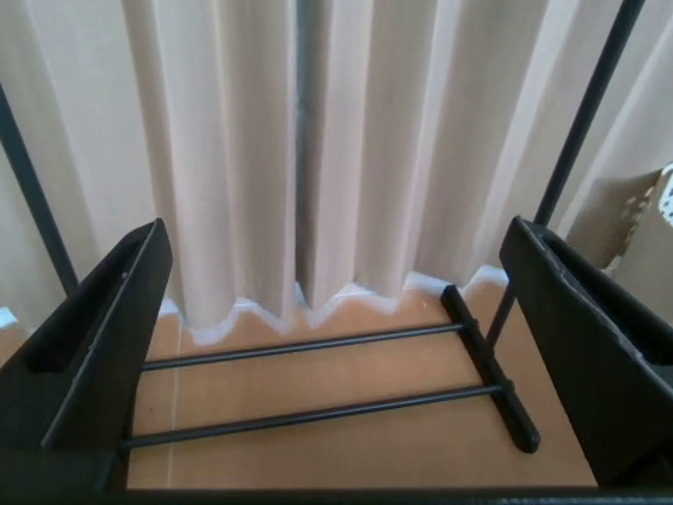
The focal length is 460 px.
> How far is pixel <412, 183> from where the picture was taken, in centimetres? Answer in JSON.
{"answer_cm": 90.3}
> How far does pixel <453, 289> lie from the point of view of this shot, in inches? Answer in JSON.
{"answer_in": 45.8}
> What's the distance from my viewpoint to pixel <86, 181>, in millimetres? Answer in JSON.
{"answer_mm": 777}
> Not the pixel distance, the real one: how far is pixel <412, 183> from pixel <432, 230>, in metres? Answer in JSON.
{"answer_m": 0.227}
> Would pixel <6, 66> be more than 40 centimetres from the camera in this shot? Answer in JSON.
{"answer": true}
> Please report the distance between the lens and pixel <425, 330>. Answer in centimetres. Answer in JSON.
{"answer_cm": 107.8}
